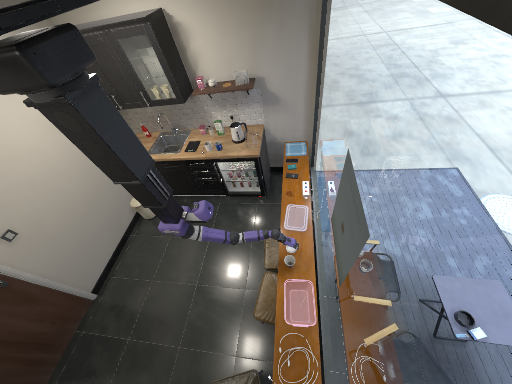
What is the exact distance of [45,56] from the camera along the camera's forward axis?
0.55 metres

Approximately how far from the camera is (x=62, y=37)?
23.38 inches

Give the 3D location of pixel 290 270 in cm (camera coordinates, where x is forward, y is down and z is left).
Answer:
(166.2, 63.9, -28.1)

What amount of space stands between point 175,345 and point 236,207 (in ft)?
5.75

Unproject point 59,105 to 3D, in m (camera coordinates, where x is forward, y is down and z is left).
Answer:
(0.655, -0.278, 0.631)

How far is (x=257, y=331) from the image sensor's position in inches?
81.33

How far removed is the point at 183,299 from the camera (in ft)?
7.78

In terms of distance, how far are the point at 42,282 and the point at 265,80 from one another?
310.9 centimetres

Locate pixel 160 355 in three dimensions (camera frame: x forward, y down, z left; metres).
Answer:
(2.067, 1.655, 0.967)

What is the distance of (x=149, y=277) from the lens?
2608 millimetres

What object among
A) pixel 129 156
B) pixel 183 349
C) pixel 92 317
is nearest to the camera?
pixel 129 156

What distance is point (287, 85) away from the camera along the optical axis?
7.654 ft

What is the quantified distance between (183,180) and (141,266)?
1.28 meters

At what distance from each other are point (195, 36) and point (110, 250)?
281.7cm

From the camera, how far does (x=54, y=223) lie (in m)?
2.13

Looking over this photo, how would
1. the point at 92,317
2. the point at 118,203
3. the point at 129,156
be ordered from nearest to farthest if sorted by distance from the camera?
the point at 129,156 < the point at 92,317 < the point at 118,203

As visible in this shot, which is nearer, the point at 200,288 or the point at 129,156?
the point at 129,156

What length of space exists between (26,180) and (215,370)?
2514mm

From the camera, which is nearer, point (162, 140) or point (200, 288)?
point (200, 288)

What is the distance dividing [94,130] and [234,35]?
189.0cm

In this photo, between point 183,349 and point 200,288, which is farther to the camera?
point 200,288

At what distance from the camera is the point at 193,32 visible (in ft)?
6.70

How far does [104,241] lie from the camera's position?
2.68m
